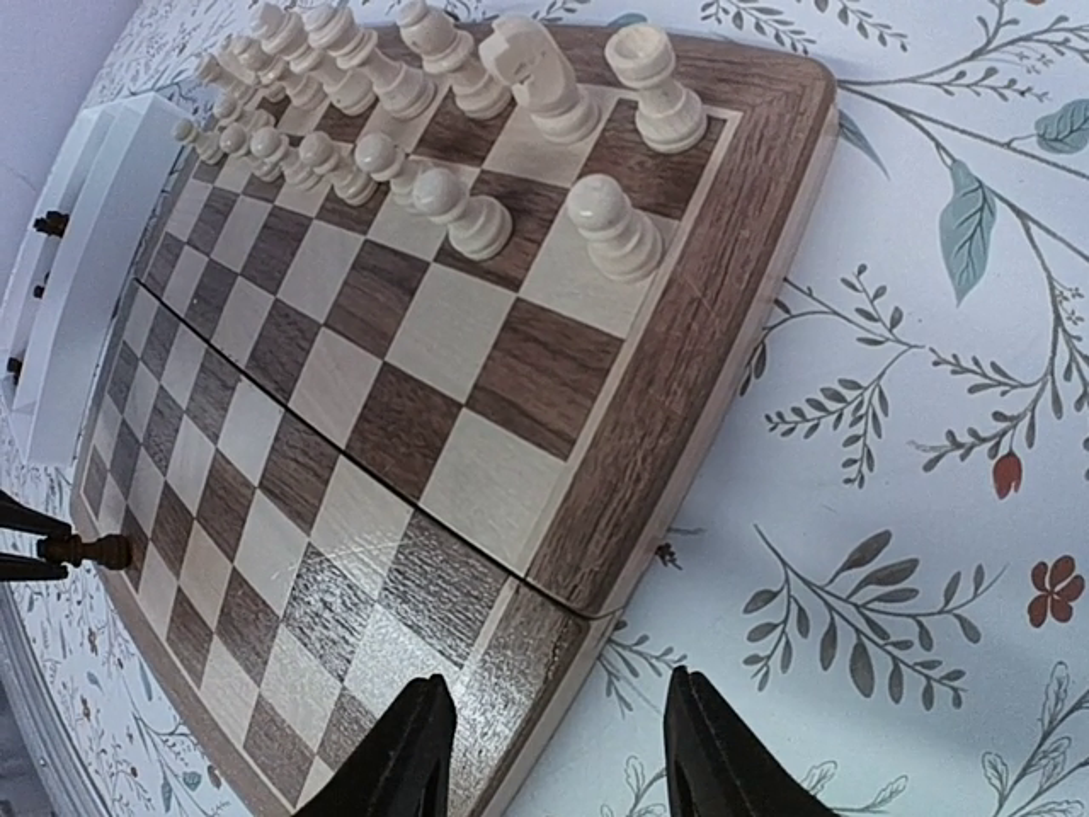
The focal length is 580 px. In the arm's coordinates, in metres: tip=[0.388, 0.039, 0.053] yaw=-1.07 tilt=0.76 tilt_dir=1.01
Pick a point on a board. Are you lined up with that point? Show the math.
Board: pixel (387, 460)
Where the gripper would land if lowered vertically: (634, 647)
Offset right in the picture ~ -0.057 m
Offset up in the picture ~ 0.048 m
Picture right, in the arm's axes = (cos(yaw), sin(yaw)) = (cos(-1.07), sin(-1.07)) = (0.480, -0.877)
Picture up, in the arm's axes = (-sin(yaw), cos(yaw)) = (0.877, 0.480)
Move = offset right * picture right + offset up * picture up = -0.057 * (0.480, -0.877) + 0.048 * (0.877, 0.480) = (0.015, 0.073) m
New position = tip + move = (0.388, 0.039) + (0.015, 0.073) = (0.403, 0.112) m
Distance to move = sqrt(0.015**2 + 0.073**2) = 0.075 m
Lined up (within 0.02 m)? 0.075 >= 0.02, so no
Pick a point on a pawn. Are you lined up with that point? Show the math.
Pawn: pixel (478, 222)
Where the gripper would land if lowered vertically: (634, 647)
Offset right in the picture ~ -0.023 m
Offset up in the picture ~ 0.103 m
Picture right, in the arm's axes = (cos(yaw), sin(yaw)) = (cos(-1.07), sin(-1.07)) = (0.480, -0.877)
Picture up, in the arm's axes = (-sin(yaw), cos(yaw)) = (0.877, 0.480)
Move = offset right * picture right + offset up * picture up = -0.023 * (0.480, -0.877) + 0.103 * (0.877, 0.480) = (0.079, 0.070) m
New position = tip + move = (0.388, 0.039) + (0.079, 0.070) = (0.467, 0.109) m
Distance to move = sqrt(0.079**2 + 0.070**2) = 0.106 m
Lined up (within 0.02 m)? 0.106 >= 0.02, so no
